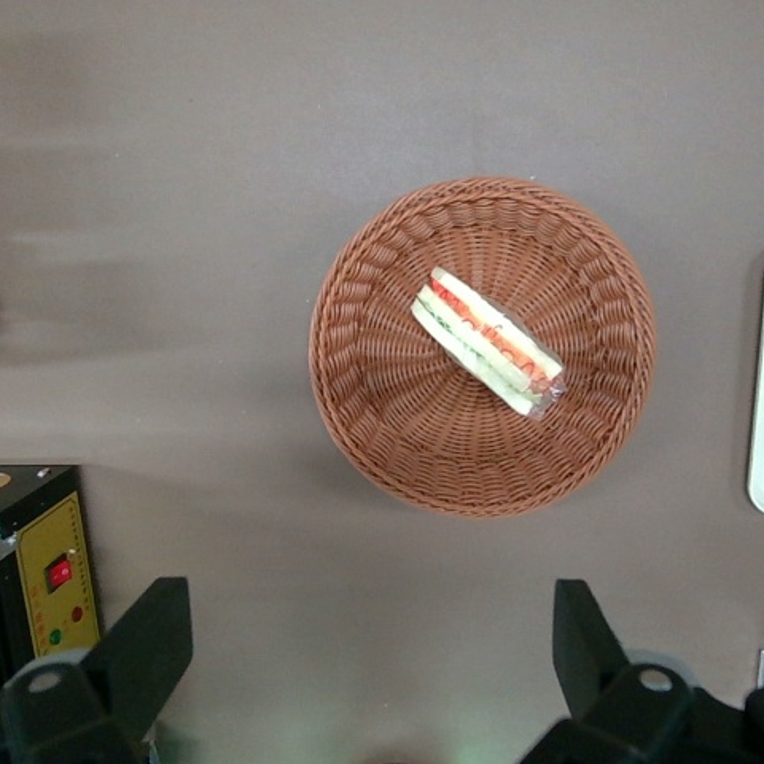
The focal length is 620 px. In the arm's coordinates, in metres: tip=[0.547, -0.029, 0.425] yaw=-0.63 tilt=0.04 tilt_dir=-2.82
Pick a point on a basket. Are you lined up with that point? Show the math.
Basket: pixel (409, 417)
Spot straight below the gripper: (418, 356)
Gap right in the picture ≈ -0.008 m
Gap up in the picture ≈ -0.058 m
Picture right, in the arm's axes = (cos(yaw), sin(yaw)) = (cos(-0.63), sin(-0.63)) = (0.808, -0.589)
Picture up, in the arm's axes = (-sin(yaw), cos(yaw)) = (0.589, 0.808)
Move = gap right × picture right + gap up × picture up = -0.008 × (0.808, -0.589) + (-0.058) × (0.589, 0.808) = (-0.041, -0.042) m
Target = tip + move = (0.547, -0.029) + (-0.041, -0.042) = (0.506, -0.071) m
Length of the move = √((-0.041)² + (-0.042)²) = 0.059 m
Lined up (within 0.02 m)? 0.059 ≥ 0.02, so no
